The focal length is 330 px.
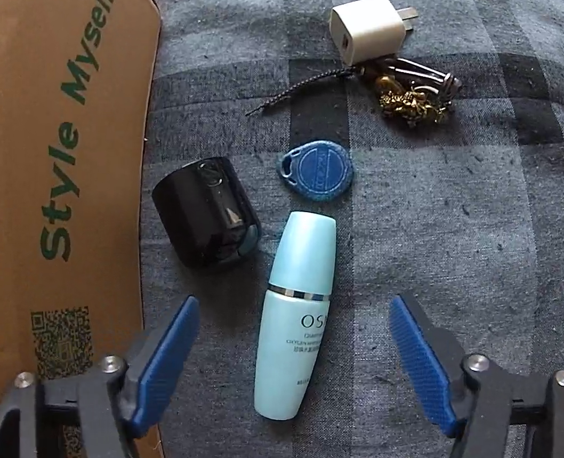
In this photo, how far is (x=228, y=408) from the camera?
138mm

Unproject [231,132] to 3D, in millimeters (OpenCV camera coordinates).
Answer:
(-25, -46, 152)

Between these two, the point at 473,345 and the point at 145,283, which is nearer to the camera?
the point at 473,345

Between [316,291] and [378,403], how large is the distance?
0.060 metres

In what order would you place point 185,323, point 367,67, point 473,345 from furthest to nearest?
point 367,67, point 473,345, point 185,323

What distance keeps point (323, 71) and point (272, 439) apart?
0.180m

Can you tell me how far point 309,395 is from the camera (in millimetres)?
132

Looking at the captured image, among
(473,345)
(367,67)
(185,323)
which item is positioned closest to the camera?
(185,323)

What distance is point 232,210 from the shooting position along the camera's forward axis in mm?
124

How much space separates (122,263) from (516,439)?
0.692ft

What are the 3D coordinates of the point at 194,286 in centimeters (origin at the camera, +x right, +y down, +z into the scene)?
(-4.1, 2.7, 14.8)

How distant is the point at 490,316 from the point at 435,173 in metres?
0.070

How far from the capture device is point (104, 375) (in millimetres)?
69

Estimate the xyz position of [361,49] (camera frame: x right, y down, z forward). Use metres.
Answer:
(0.036, -0.083, 0.133)

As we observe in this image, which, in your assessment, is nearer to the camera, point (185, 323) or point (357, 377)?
point (185, 323)

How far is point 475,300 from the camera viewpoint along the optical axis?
123 millimetres

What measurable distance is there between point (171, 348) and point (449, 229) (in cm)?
11.7

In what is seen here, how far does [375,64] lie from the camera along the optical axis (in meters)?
0.142

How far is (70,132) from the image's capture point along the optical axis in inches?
4.06

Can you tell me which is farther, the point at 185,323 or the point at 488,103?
the point at 488,103

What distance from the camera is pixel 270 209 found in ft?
0.480

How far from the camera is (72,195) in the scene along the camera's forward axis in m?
0.106

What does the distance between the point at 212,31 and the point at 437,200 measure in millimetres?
152
